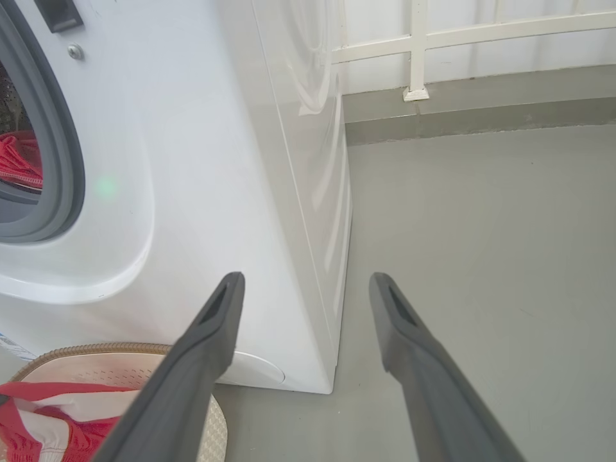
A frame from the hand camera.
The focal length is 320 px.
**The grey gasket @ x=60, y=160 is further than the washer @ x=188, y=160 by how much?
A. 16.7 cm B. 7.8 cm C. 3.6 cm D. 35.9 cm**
C

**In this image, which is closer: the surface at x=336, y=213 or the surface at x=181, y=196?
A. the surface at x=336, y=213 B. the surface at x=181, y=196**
B

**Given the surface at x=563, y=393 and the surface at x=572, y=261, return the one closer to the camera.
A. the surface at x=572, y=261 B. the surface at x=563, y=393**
B

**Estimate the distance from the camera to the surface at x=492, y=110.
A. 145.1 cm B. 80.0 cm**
B

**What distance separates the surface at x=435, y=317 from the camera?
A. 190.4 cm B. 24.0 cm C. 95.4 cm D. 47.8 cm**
D

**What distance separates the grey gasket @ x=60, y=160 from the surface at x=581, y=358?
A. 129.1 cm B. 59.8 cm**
B

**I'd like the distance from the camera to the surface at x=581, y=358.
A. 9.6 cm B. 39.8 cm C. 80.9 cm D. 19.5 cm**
B

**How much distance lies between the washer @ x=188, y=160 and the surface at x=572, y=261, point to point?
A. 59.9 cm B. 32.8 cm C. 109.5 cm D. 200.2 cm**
A

